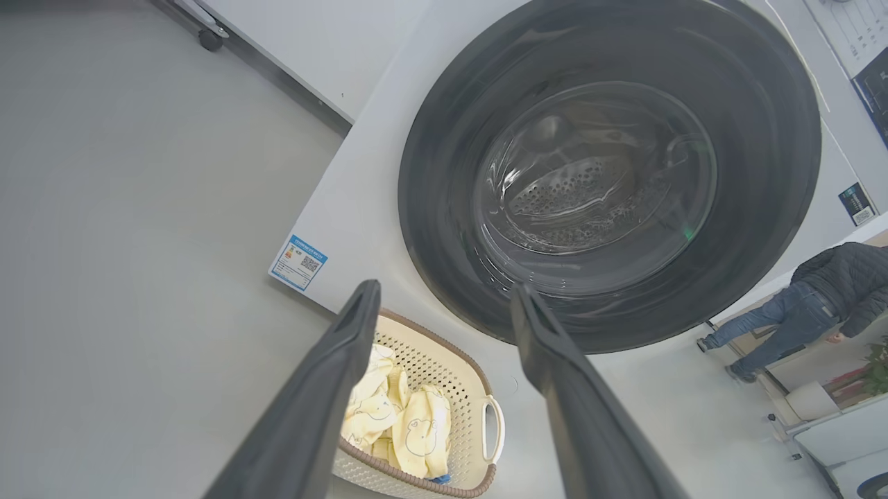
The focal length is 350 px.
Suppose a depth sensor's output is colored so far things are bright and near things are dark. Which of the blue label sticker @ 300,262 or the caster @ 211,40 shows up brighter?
the caster
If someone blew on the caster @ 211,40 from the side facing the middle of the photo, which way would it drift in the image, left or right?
left
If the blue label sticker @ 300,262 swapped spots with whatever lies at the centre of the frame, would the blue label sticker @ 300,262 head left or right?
right
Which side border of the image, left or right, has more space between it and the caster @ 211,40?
right
